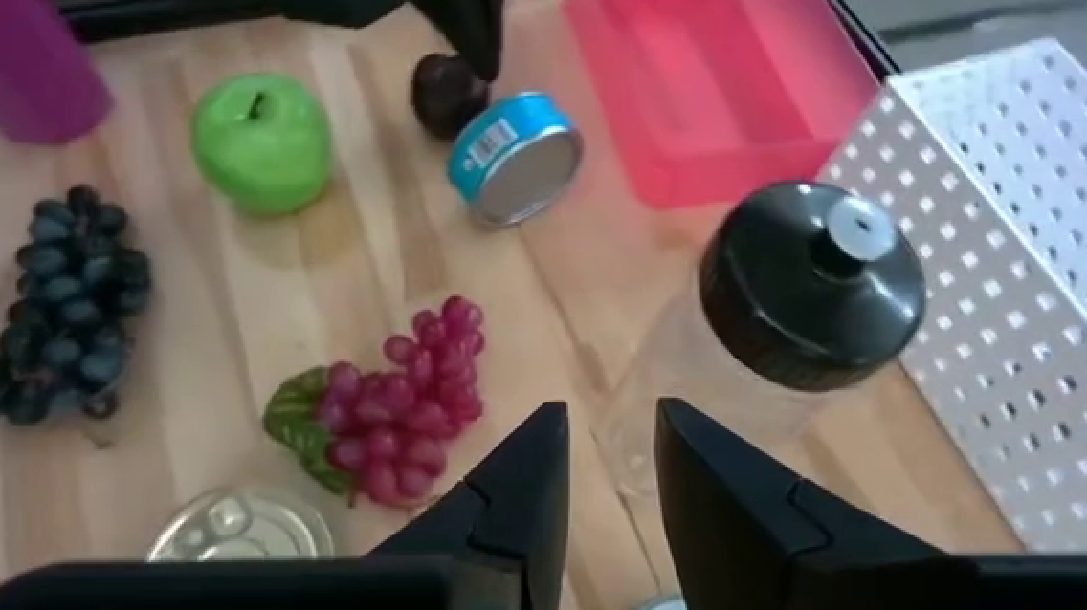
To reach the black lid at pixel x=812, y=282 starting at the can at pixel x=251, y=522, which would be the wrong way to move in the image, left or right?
Left
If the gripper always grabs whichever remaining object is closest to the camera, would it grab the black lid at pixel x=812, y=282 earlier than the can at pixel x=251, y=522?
Yes
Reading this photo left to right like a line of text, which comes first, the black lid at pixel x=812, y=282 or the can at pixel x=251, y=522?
The can
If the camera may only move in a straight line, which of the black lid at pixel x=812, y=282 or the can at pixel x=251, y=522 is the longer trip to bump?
The can
